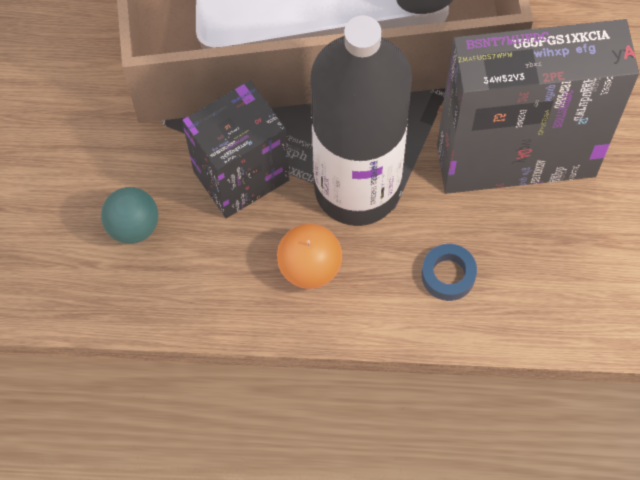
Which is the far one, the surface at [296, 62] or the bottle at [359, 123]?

the surface at [296, 62]

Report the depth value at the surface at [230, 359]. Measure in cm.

138 cm

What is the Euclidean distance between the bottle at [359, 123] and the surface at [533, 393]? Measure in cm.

89 cm

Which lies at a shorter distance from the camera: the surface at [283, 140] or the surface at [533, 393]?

the surface at [283, 140]

